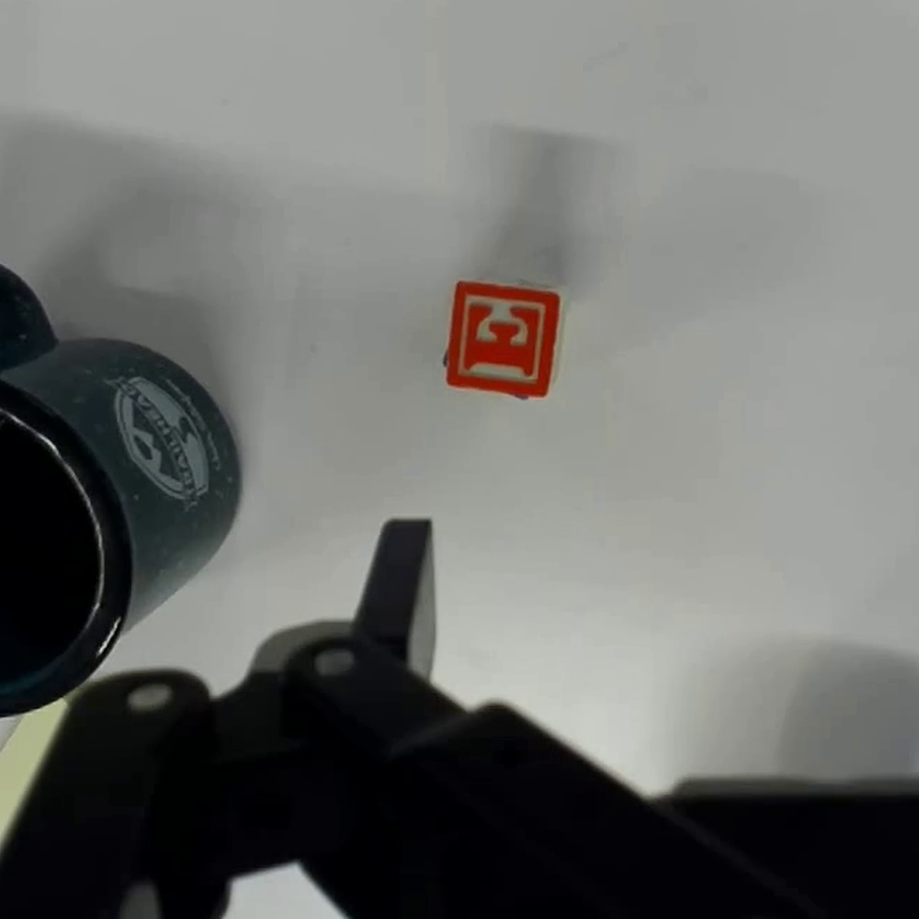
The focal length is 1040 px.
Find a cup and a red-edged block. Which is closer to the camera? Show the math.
Cup: at (10, 486), depth ≈ 30.7 cm
Red-edged block: at (506, 316), depth ≈ 27.2 cm
Compare the depths: 27.2 < 30.7
Closer to the camera: red-edged block
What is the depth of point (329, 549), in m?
0.374
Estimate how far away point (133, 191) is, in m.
0.355
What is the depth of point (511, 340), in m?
0.274
